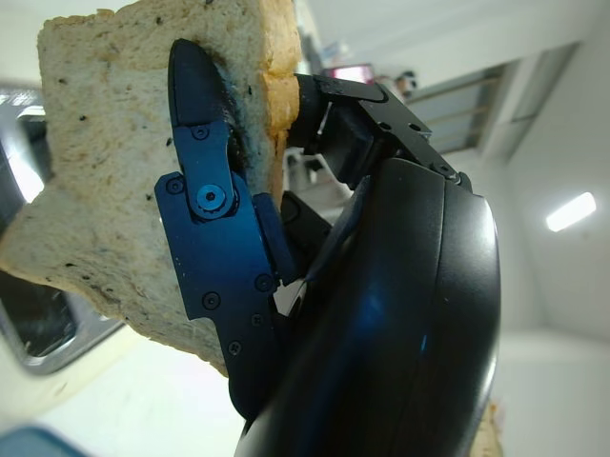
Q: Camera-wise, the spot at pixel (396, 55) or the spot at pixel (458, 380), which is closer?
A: The spot at pixel (458, 380)
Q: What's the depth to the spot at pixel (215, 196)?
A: 0.071 m
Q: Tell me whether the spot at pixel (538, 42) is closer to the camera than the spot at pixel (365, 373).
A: No
